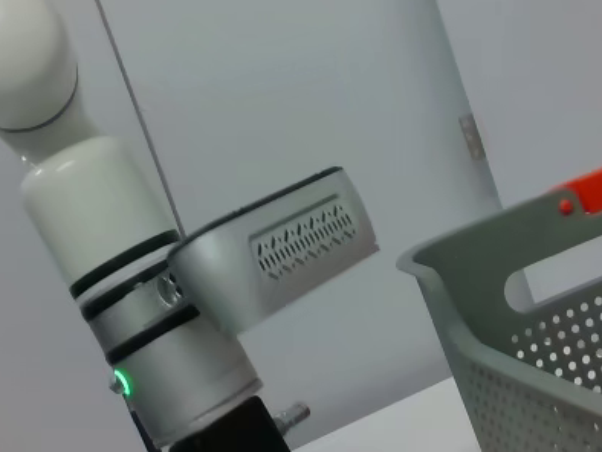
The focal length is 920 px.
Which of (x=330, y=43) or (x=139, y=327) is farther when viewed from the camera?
(x=330, y=43)

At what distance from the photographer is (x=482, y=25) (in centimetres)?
84.7

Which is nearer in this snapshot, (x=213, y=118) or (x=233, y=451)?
(x=233, y=451)

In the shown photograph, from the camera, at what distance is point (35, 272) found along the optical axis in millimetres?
794

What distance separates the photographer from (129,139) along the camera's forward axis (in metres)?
0.812

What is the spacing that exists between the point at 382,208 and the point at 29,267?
13.00 inches

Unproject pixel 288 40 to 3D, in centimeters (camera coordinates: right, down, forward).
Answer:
(-1.2, -17.0, 84.2)

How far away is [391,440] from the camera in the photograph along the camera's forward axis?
2.572ft

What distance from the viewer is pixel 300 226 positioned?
1.471 feet

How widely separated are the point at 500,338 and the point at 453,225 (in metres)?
0.330

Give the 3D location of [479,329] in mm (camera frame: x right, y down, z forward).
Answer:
(109, 63, 579)

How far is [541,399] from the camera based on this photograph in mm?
407

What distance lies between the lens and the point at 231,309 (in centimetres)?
43.2

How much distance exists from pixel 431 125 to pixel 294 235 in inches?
18.58

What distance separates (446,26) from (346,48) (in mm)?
95

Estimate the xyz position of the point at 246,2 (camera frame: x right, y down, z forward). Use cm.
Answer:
(-4.9, -20.2, 82.7)

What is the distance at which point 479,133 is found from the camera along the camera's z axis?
88.9 centimetres

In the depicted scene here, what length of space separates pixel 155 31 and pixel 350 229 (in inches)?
16.30

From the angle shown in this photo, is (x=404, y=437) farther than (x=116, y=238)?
Yes

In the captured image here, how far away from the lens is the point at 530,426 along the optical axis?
437 mm

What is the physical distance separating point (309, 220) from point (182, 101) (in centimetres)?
40.1
